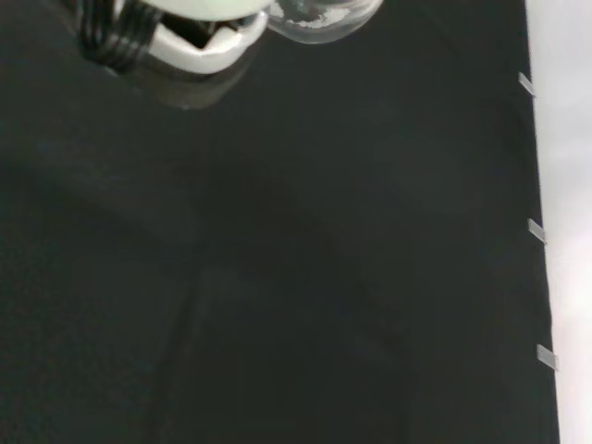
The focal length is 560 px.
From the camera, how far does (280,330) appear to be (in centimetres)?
40.7

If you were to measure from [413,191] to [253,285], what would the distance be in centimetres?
24.6

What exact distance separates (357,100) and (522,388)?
36.3 centimetres

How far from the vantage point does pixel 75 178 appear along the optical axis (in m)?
0.328

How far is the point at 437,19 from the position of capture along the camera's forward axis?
72.3 centimetres

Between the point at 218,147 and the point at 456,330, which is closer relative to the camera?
the point at 218,147

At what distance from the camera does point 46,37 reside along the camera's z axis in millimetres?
338

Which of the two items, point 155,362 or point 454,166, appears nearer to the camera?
point 155,362

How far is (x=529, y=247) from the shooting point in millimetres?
737

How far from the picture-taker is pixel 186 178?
0.383m

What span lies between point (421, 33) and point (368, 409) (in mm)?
449

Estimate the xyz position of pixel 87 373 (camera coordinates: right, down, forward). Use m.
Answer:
(-0.113, 0.080, 0.305)

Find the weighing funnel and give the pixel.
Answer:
[319,18]

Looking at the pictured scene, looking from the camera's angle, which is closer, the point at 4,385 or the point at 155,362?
the point at 4,385

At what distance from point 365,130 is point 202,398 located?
0.306m

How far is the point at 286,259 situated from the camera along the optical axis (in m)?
0.429

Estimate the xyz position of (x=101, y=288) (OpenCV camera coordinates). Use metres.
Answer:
(-0.112, 0.037, 0.322)

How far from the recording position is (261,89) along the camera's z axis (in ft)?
1.503
